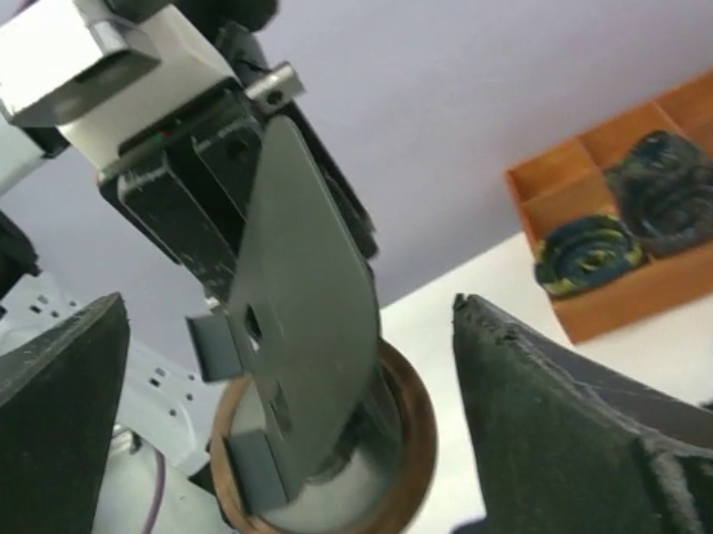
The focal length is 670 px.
Ranking the spot at <240, 369> and the spot at <566, 171> by depth, the farther comes out as the spot at <566, 171>.
The image puts the spot at <272, 51> at a depth of 0.693m.
When the spot at <458, 263> and the spot at <609, 327> are compared by distance to the camera, the closer is the spot at <609, 327>.
The depth of the spot at <474, 186> is 0.801m.
